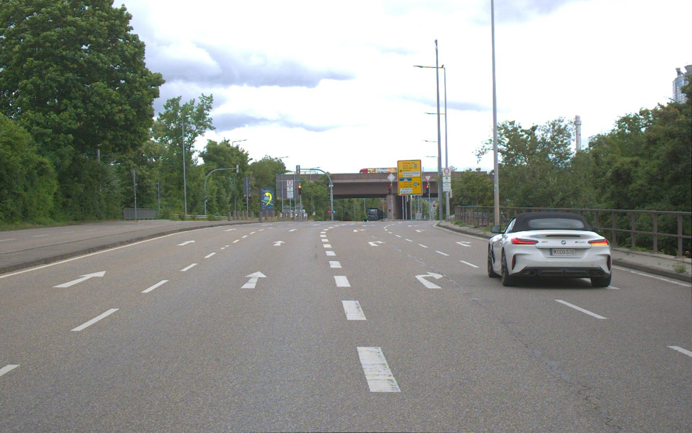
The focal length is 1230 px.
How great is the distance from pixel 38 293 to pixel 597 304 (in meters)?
8.92

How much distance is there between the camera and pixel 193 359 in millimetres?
12073

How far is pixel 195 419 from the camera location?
28.6 feet

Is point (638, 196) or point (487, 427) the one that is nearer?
point (487, 427)

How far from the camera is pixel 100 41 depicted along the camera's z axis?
2999 inches

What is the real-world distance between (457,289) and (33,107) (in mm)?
61679

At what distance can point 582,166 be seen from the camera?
56105 millimetres

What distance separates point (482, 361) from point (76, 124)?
6603 cm

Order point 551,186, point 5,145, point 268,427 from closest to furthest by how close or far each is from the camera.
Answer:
point 268,427 < point 551,186 < point 5,145

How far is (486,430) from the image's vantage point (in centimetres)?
840

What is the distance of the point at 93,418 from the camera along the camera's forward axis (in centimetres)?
870

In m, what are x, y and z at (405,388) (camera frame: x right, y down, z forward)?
(0.51, 1.45, 10.25)

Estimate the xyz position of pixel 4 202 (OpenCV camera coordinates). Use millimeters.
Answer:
(-17516, -503, 63840)

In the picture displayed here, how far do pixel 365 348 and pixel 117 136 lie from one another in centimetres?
6735

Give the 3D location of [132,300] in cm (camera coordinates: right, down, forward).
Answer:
(-324, 135, 1900)

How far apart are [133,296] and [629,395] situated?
1140 cm

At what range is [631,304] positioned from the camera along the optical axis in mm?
18614

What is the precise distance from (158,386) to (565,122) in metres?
48.9

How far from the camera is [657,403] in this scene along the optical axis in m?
9.53

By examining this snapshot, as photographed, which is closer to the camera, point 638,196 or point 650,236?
point 650,236

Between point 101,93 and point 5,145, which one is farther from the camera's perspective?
point 101,93

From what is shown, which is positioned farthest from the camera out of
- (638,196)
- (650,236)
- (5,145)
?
(5,145)

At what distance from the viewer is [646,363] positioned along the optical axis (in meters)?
11.7
